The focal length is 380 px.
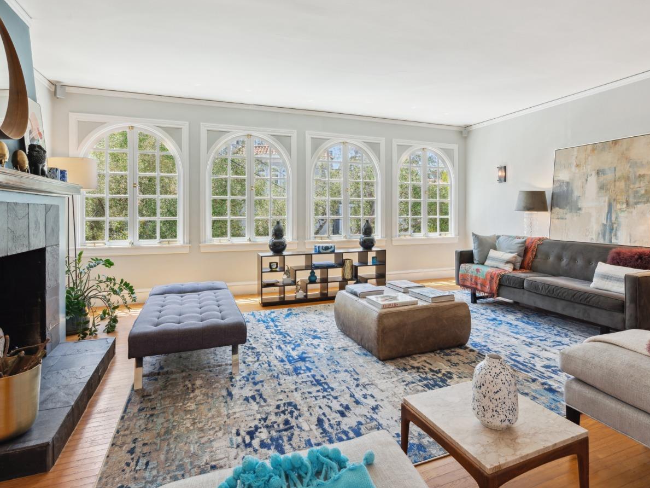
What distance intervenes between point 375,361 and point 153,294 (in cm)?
213

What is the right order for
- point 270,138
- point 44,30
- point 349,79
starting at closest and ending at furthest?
point 44,30 < point 349,79 < point 270,138

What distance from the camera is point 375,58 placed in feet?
12.6

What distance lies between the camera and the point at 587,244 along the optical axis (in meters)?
4.18

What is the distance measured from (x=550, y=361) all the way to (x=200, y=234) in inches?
171

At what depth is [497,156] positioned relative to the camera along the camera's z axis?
611 cm

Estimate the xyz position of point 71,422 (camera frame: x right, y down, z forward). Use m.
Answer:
(-1.33, 0.93, 2.04)

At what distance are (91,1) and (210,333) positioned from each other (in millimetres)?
2621

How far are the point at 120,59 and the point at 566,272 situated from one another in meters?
5.35

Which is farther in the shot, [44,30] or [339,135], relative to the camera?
[339,135]

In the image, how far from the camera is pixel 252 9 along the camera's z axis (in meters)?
2.97

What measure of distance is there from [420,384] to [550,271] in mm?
2945

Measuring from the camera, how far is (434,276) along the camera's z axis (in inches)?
259

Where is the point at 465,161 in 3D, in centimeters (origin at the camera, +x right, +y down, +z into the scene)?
(257, -151, 681)

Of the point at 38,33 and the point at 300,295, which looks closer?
the point at 38,33

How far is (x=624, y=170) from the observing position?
4285 millimetres

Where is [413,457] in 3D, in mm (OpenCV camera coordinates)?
(410, 985, 1729)

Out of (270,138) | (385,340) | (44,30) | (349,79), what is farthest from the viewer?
(270,138)

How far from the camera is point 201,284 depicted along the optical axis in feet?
12.9

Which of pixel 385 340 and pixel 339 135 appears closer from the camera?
pixel 385 340

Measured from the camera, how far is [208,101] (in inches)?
206

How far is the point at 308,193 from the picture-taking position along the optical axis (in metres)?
5.81

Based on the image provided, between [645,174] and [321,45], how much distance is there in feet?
12.5
